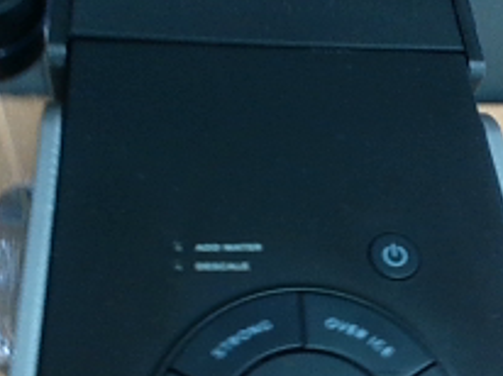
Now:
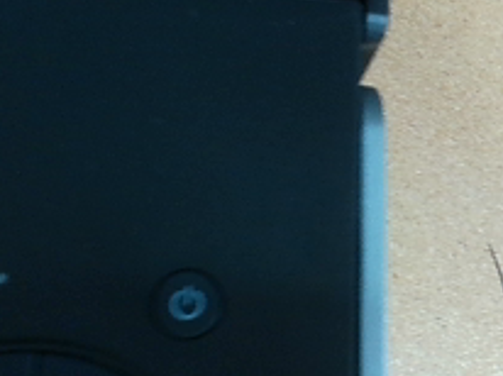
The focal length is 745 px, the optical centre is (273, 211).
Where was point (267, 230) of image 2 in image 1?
[438, 204]
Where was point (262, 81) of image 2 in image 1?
[408, 108]
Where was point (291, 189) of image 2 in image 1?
[448, 176]
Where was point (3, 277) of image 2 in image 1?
[259, 245]
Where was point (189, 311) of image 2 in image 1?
[397, 260]
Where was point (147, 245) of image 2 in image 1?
[356, 218]
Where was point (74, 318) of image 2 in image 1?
[317, 269]
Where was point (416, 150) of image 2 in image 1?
hidden
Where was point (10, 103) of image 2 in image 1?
[238, 133]
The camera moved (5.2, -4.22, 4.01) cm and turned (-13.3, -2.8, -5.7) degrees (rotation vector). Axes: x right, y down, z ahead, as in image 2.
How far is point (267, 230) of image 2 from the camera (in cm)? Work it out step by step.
Same point in image 1: (438, 204)
Lens distortion: small
Corrected for the turn = (438, 204) rotated by (13.3, 2.8, 5.7) degrees = (491, 46)
Parallax in x = 491 - 267 = 224 px
Pixels from centre = 491 - 273 = 218 px
Depth = (focal length * move right - pixels from centre * move ahead) / parallax = (745 * 5.2 - 218 * 4.01) / 224 = (3874 - 874.18) / 224 = 2999.82 / 224 = 13.4 cm
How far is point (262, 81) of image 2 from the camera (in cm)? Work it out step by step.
Same point in image 1: (408, 108)
Lens distortion: small
Corrected for the turn = (408, 108) rotated by (13.3, 2.8, 5.7) degrees = (475, -62)
Parallax in x = 475 - 262 = 213 px
Pixels from centre = 475 - 273 = 202 px
Depth = (focal length * move right - pixels from centre * move ahead) / parallax = (745 * 5.2 - 202 * 4.01) / 213 = (3874 - 810.02) / 213 = 3063.98 / 213 = 14.4 cm
